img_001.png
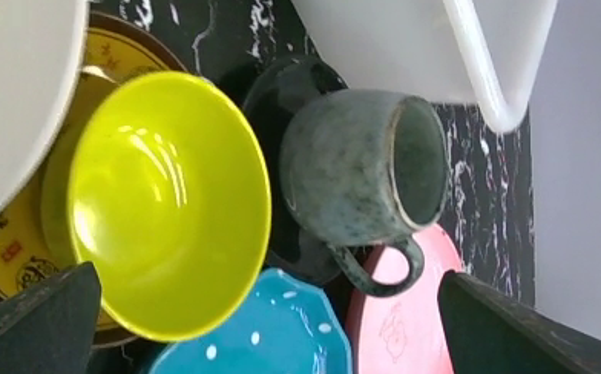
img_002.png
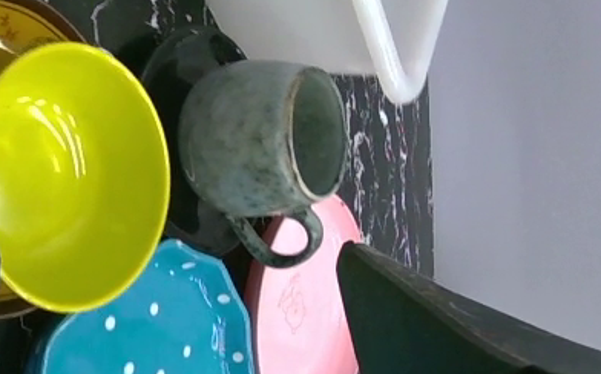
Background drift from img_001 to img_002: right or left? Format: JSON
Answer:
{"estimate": "left"}
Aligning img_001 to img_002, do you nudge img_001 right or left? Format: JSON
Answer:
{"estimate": "left"}
